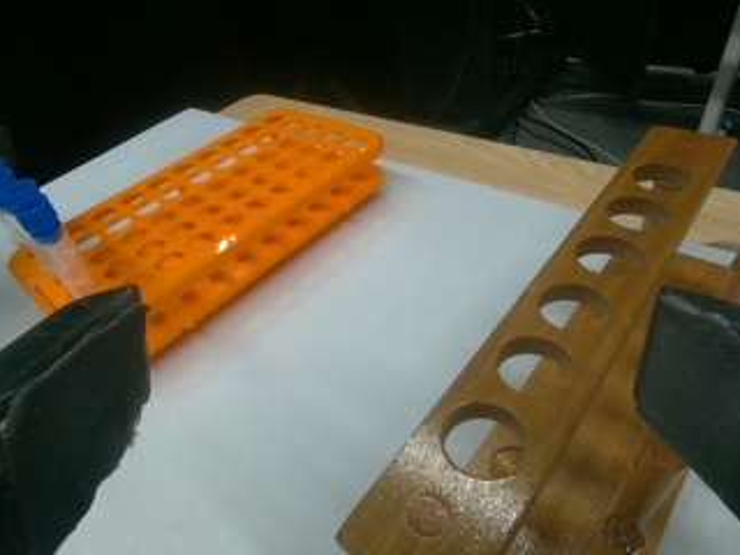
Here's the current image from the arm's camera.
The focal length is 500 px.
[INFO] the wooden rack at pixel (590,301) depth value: 0.178 meters.
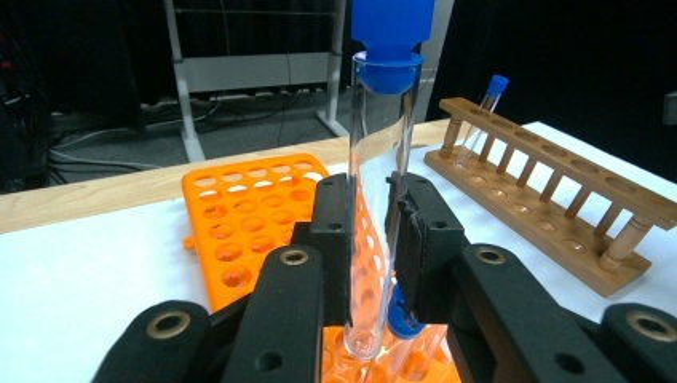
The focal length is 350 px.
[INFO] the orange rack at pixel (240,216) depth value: 0.261 meters.
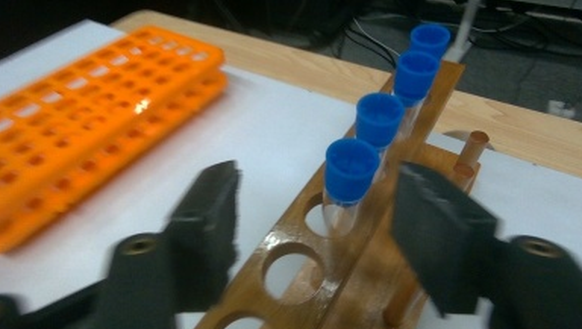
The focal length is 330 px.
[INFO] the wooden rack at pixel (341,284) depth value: 0.119 meters.
